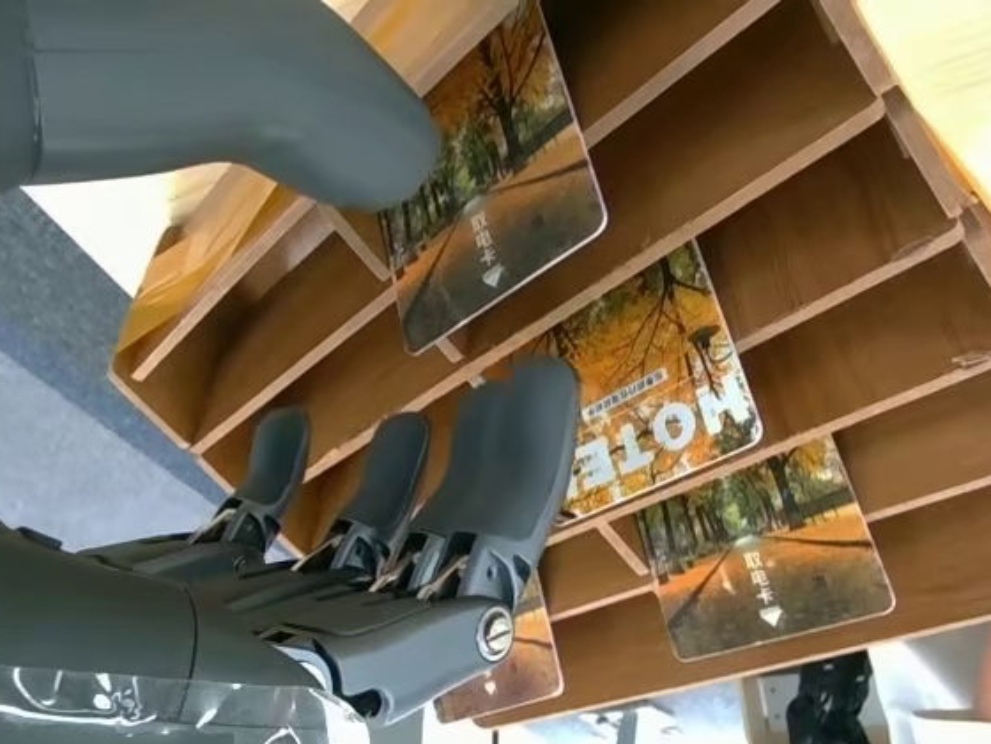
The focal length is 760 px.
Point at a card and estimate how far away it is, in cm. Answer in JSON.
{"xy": [760, 548], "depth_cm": 15.7}
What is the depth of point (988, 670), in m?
0.36
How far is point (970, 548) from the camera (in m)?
0.15
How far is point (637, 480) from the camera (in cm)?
14.3
